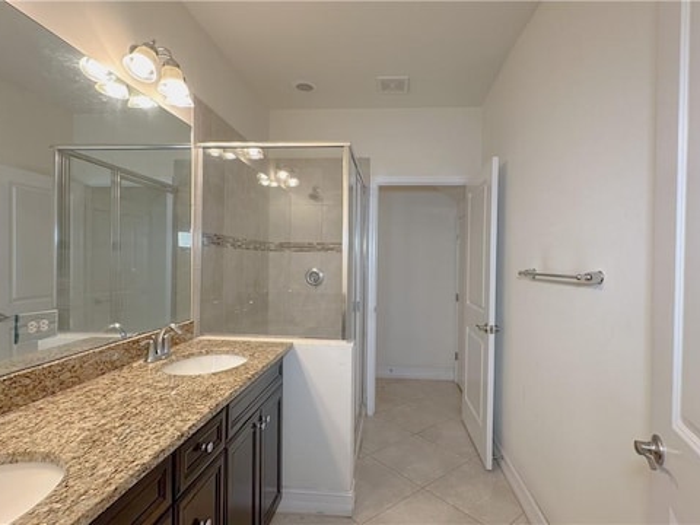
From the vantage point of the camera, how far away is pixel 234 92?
2600 millimetres

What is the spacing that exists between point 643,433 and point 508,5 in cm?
202

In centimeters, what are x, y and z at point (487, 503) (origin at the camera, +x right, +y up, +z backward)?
(77, -134, -204)

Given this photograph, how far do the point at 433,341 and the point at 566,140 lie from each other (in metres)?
2.97

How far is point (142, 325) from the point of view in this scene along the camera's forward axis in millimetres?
1755

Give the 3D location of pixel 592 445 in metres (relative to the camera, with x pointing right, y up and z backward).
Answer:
(0.91, -0.68, -1.35)

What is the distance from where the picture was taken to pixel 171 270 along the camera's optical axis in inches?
77.6

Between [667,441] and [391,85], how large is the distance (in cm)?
266

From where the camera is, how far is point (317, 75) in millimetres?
2682

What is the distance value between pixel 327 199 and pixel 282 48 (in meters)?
1.01

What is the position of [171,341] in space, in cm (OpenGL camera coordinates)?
(-88, -40, -188)

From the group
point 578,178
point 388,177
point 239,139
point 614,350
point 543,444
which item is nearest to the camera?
point 614,350

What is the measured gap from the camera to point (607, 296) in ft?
4.17

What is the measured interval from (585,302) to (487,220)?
108 cm

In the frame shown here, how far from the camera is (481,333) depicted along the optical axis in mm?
2543

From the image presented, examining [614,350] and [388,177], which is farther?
[388,177]

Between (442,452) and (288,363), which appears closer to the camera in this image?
(288,363)

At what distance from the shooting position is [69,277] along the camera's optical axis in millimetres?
1377

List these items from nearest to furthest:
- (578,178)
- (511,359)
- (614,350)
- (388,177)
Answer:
(614,350) → (578,178) → (511,359) → (388,177)

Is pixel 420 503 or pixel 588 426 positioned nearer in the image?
pixel 588 426

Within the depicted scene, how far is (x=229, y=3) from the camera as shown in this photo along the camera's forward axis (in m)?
1.95

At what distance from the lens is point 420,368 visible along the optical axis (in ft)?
13.8

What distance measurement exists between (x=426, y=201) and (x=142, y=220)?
3.09 m
